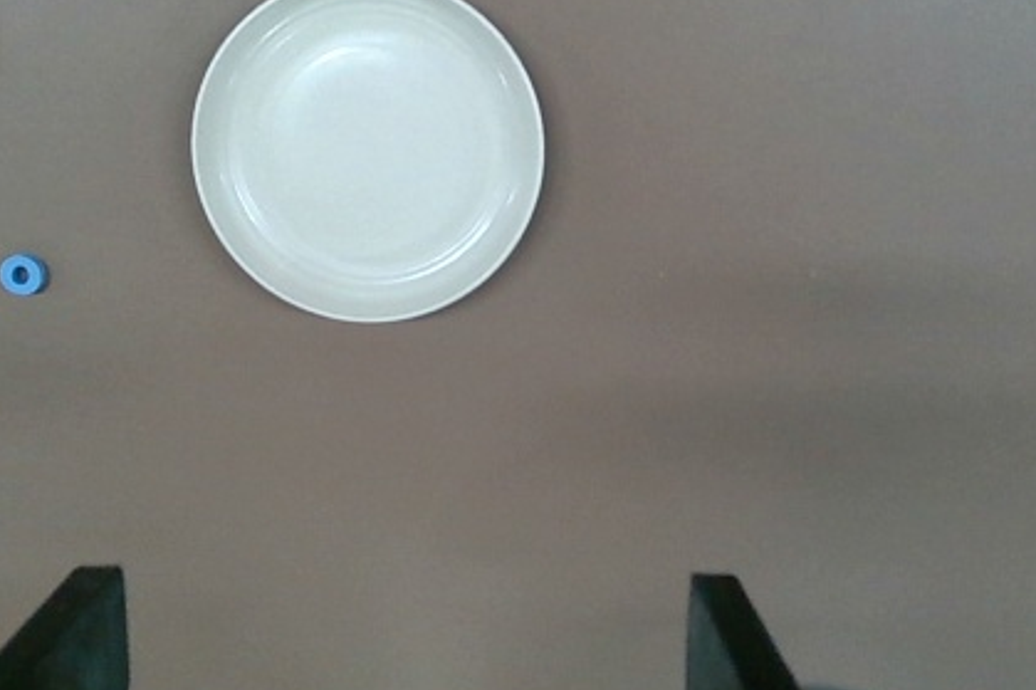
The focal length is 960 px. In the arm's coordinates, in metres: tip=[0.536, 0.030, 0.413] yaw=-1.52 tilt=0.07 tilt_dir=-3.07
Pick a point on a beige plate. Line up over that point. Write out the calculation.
Beige plate: pixel (369, 149)
Spot straight below the gripper: (452, 215)
Gap right in the image ≈ -0.047 m
Gap up in the image ≈ 0.039 m
Image right, in the arm's axes = (cos(yaw), sin(yaw)) = (cos(-1.52), sin(-1.52)) = (0.051, -0.999)
Image up, in the arm's axes = (-sin(yaw), cos(yaw)) = (0.999, 0.051)
Move = gap right · image right + gap up · image up = -0.047 · (0.051, -0.999) + 0.039 · (0.999, 0.051) = (0.037, 0.049) m
Goal = tip + move = (0.536, 0.030) + (0.037, 0.049) = (0.573, 0.079) m
Length of the move = √(0.037² + 0.049²) = 0.061 m
Lined up before moving (within 0.02 m)? 0.061 ≥ 0.02, so no
